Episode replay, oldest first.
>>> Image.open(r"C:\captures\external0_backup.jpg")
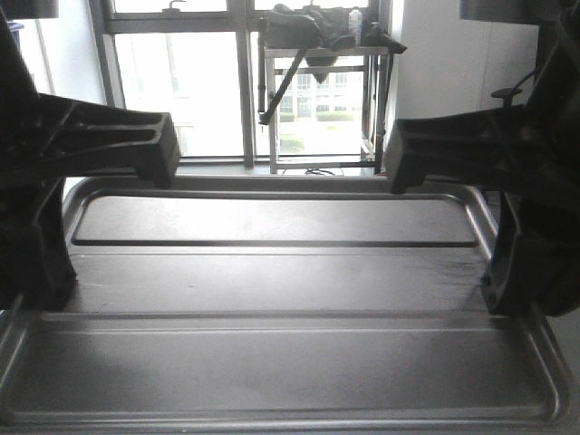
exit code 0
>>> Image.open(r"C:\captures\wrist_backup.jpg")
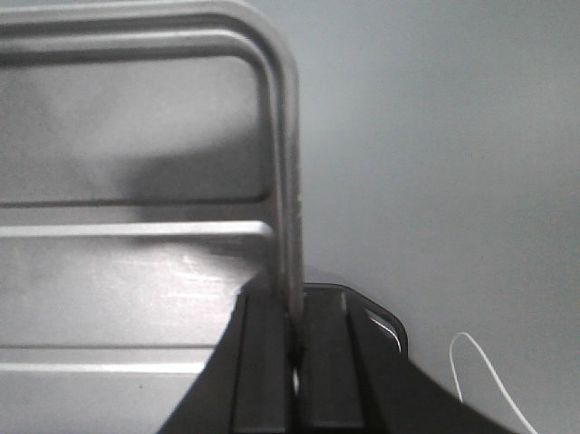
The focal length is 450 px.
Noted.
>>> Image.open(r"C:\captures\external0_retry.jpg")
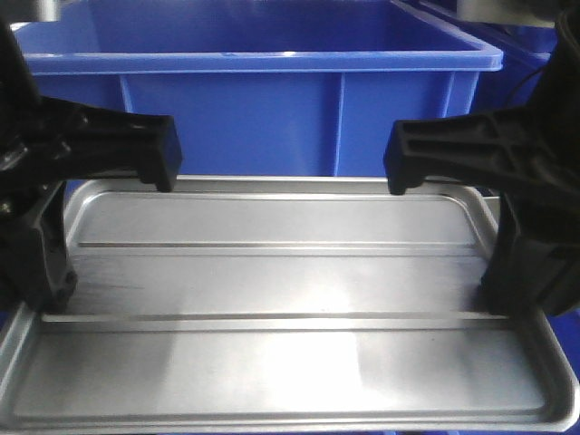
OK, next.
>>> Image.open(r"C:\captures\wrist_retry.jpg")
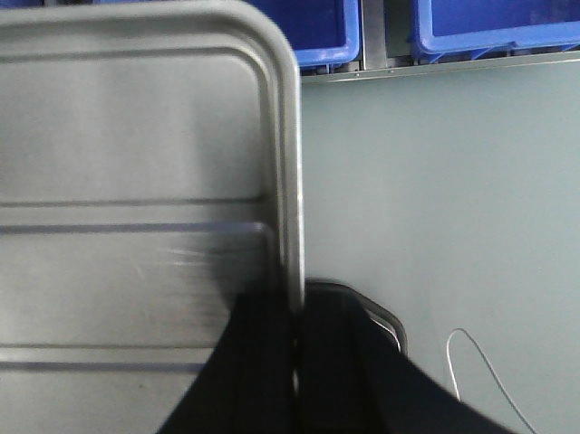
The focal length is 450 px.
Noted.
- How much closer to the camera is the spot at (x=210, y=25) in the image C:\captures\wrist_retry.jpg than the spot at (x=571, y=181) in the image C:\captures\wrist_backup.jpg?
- 907 millimetres
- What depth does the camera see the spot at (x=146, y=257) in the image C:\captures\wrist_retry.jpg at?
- 124 millimetres
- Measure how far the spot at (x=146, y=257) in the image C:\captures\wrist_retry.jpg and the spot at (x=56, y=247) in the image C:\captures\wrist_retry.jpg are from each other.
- 26 millimetres
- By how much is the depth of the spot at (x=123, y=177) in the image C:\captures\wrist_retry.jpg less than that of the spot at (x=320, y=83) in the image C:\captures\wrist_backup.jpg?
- 857 millimetres
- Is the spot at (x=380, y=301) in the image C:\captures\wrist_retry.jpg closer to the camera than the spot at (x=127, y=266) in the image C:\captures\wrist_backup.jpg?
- no
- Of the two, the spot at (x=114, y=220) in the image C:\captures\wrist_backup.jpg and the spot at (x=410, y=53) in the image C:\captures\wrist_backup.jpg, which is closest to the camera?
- the spot at (x=114, y=220) in the image C:\captures\wrist_backup.jpg
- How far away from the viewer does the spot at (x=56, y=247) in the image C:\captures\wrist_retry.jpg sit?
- 127 millimetres
